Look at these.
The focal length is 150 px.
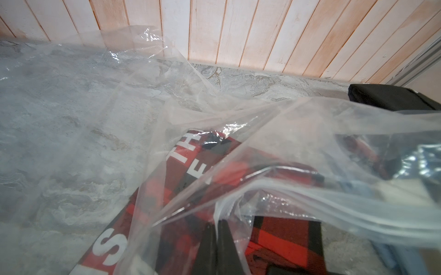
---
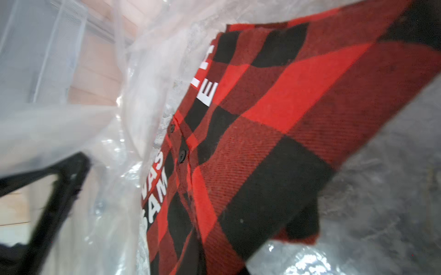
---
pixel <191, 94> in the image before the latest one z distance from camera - 326 mm
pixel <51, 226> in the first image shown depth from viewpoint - 180 mm
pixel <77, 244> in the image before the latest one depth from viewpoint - 175 mm
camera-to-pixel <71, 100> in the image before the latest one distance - 271 mm
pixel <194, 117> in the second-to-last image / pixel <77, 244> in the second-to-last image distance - 227 mm
